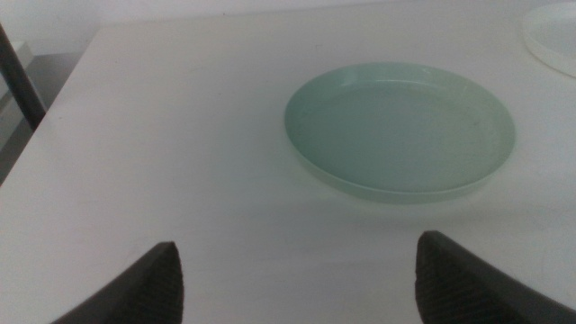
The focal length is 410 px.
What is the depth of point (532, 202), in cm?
29.2
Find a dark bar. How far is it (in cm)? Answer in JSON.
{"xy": [16, 79], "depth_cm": 38.1}
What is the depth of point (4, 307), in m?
0.25
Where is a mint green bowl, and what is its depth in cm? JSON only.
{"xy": [400, 130], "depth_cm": 35.9}
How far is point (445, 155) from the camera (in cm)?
33.1
